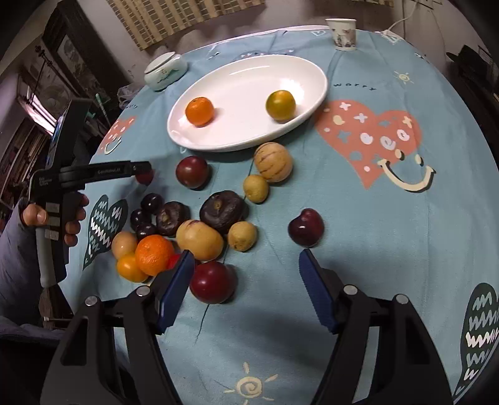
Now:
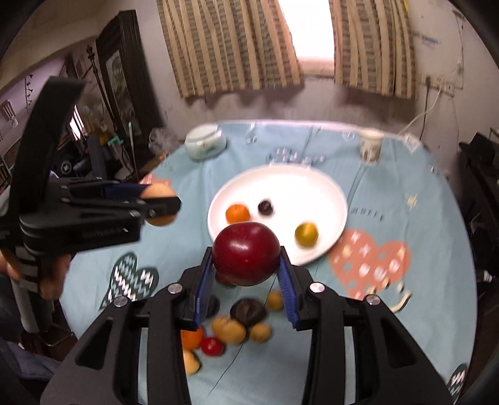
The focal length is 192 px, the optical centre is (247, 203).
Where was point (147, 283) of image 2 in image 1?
[116, 218]
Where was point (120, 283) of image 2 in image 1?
[96, 230]
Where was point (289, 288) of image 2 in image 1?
on the gripper
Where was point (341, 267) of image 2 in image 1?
[336, 138]
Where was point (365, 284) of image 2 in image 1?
[373, 156]
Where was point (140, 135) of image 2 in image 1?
[110, 101]
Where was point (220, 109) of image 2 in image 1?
[183, 48]
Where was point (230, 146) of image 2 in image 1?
[192, 67]
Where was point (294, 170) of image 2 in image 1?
[260, 59]
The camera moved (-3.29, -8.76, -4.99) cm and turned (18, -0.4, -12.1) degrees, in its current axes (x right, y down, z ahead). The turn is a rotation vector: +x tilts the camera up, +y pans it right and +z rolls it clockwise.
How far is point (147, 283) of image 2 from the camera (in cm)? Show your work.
Match in image 1: (116, 218)
Lens distortion: too large to triangulate
Depth by eye ≈ 29.7 cm
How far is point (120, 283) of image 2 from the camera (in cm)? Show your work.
Match in image 1: (96, 230)
Lens distortion: too large to triangulate
Depth by eye ≈ 30.4 cm
